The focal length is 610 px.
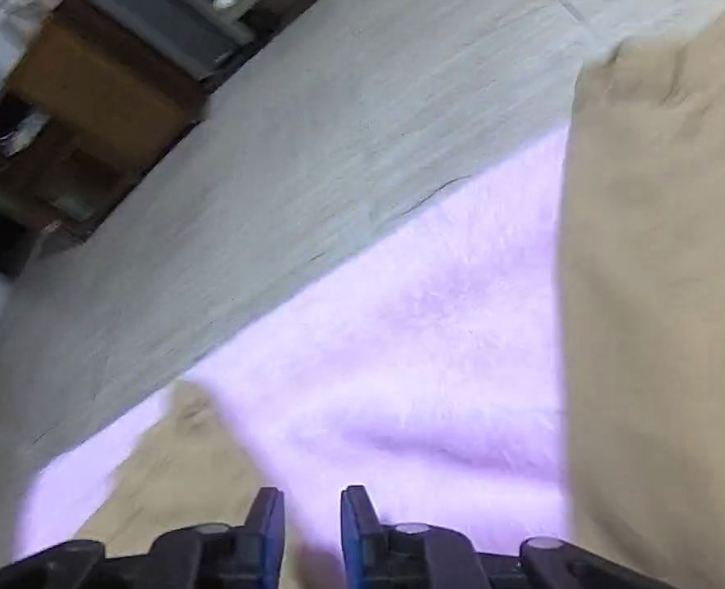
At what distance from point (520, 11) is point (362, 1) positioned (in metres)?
0.700

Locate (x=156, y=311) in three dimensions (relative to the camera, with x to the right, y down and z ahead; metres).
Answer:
(-0.506, 0.036, 1.442)

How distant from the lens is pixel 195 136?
196.7 centimetres

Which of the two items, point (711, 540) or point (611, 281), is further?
point (611, 281)

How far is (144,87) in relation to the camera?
191.5 cm

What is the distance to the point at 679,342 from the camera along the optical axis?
0.138 m

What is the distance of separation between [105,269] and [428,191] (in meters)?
1.387

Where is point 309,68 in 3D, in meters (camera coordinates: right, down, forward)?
(-0.134, -0.619, 1.575)

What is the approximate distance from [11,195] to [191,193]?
3.580 feet

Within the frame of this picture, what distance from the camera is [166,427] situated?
28.5cm

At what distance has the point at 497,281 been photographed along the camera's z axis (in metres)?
0.192

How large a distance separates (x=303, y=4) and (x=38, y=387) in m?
1.618

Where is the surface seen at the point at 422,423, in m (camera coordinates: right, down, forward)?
(0.019, 0.039, 0.184)

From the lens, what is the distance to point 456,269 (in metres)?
0.208

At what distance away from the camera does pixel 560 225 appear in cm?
18.6

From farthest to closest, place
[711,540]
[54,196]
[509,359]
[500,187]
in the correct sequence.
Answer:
[54,196] > [500,187] > [509,359] > [711,540]

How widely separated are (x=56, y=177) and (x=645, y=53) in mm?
2405

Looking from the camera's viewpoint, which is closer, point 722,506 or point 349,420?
point 722,506

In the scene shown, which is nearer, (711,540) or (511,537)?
(711,540)

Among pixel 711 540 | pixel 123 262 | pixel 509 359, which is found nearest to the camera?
pixel 711 540

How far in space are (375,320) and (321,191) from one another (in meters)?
0.982

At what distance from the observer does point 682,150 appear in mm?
167

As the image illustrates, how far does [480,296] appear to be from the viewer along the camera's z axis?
0.635 feet
